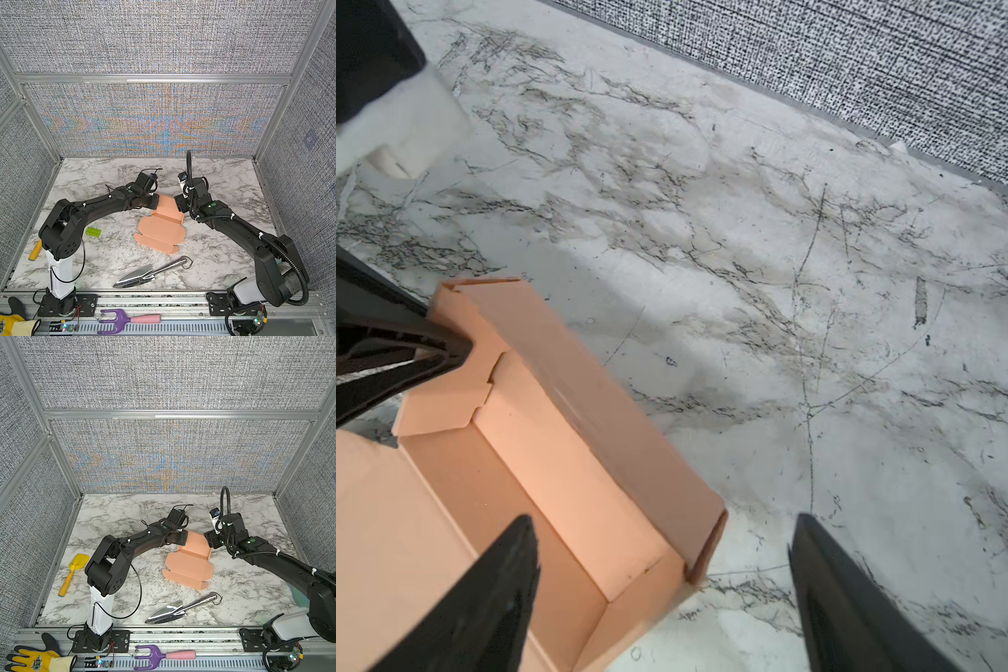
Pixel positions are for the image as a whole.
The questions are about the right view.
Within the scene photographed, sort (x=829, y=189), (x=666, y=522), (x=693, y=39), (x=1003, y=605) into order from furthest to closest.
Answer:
(x=693, y=39)
(x=829, y=189)
(x=1003, y=605)
(x=666, y=522)

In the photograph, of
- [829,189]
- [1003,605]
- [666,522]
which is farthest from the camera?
[829,189]

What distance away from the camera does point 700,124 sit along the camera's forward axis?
349 mm

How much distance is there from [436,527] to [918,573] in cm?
28.5

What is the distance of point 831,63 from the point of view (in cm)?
36.3

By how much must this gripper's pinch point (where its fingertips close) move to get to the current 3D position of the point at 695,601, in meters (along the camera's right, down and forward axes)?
(0.015, 0.093, 0.122)

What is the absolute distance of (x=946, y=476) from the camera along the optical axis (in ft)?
0.84

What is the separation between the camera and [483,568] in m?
0.08

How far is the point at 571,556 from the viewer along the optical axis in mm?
219

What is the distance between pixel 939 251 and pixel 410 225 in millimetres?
429

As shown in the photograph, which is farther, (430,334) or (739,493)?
(739,493)

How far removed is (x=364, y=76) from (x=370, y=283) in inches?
3.45

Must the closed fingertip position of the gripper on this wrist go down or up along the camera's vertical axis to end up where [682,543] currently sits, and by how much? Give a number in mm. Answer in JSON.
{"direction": "down", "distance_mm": 25}

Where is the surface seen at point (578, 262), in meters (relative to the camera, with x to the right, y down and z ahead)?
(-0.072, -0.053, 0.286)

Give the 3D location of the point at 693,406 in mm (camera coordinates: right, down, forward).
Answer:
(14, 44, 256)

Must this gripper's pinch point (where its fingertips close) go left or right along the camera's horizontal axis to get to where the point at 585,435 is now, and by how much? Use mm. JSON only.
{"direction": "left", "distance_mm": 33}

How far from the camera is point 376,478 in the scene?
0.22 m

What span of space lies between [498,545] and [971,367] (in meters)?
0.33

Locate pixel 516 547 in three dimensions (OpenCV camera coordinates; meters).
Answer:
(-0.034, 0.043, 0.083)

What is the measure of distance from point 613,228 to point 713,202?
8.9 centimetres

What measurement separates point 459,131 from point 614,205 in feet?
0.66

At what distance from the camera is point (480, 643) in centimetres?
6.9

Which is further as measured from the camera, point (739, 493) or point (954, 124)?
point (954, 124)

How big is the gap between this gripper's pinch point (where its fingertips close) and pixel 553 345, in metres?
0.11

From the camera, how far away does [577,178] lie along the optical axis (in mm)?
314

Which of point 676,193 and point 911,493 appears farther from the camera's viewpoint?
point 676,193

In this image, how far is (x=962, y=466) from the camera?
10.18 inches
